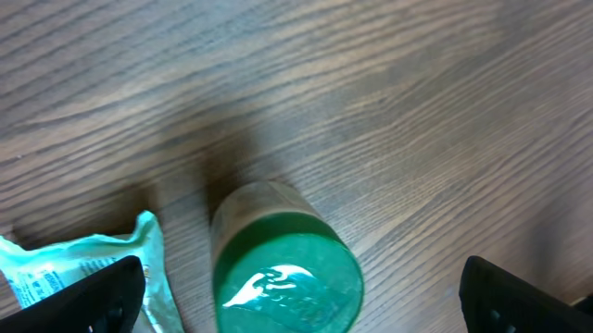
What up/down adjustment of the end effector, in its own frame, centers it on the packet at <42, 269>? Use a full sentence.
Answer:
In the gripper's frame, the vertical correction needed to align with the packet at <42, 269> is 4.0 cm down.
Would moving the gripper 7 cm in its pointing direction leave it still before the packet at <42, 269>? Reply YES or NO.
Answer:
NO
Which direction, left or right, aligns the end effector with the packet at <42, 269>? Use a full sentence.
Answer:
For alignment with the packet at <42, 269>, the direction of travel is left.
